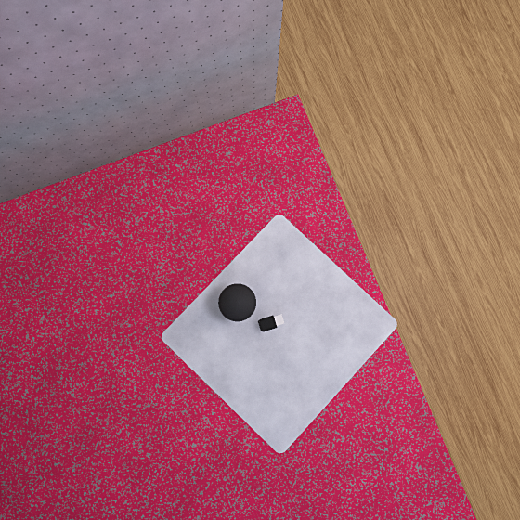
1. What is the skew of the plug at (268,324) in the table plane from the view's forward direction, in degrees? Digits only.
69
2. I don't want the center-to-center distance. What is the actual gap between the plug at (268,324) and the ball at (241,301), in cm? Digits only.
2.1
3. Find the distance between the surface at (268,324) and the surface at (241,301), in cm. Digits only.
8.2
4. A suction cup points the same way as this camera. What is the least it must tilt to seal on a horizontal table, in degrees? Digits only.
7
